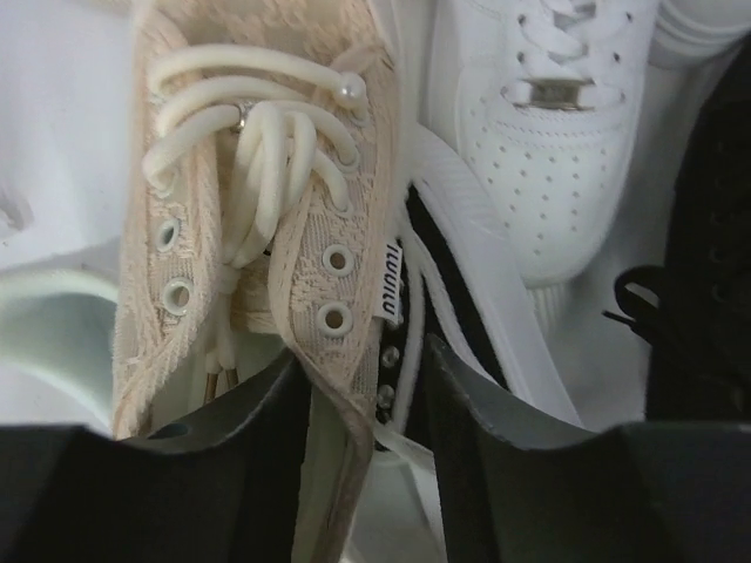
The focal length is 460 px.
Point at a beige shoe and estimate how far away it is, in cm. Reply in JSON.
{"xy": [275, 112], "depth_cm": 11.6}
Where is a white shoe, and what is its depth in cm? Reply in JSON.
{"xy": [535, 88], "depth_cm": 17.5}
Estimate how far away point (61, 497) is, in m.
0.033
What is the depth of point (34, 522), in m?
0.031
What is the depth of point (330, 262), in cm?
12.6
